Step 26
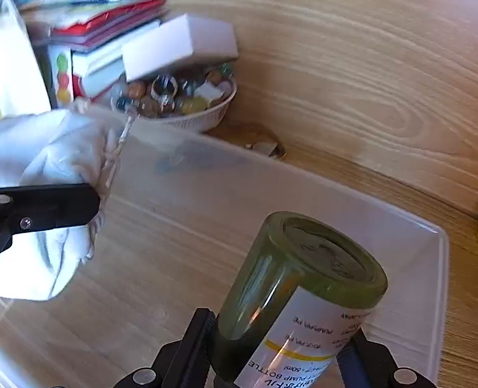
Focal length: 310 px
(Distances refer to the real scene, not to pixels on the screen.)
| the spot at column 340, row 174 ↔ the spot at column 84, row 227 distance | 21.5 cm |
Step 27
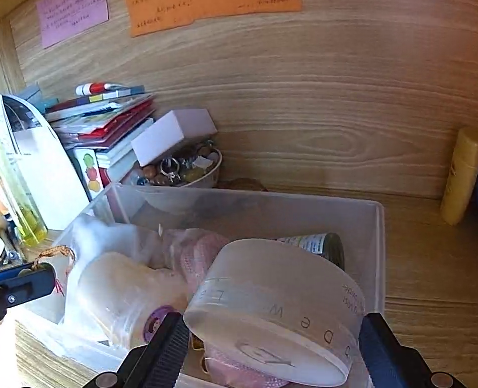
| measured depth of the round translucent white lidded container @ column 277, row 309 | 9.3 cm |
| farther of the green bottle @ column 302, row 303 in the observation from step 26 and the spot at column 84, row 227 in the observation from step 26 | the spot at column 84, row 227 in the observation from step 26 |
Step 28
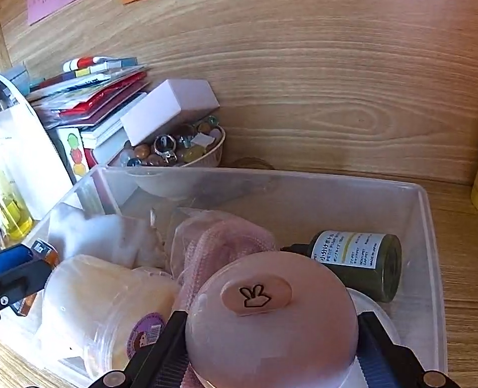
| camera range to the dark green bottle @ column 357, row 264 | 15.6 cm |
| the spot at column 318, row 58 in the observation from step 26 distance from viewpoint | 23.8 cm |
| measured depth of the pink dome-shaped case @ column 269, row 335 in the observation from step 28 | 8.4 cm |
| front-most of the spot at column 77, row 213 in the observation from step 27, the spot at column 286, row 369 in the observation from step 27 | the spot at column 286, row 369 in the observation from step 27 |
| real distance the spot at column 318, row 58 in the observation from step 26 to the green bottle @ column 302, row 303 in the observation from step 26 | 22.6 cm |
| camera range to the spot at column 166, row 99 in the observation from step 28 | 26.1 cm |
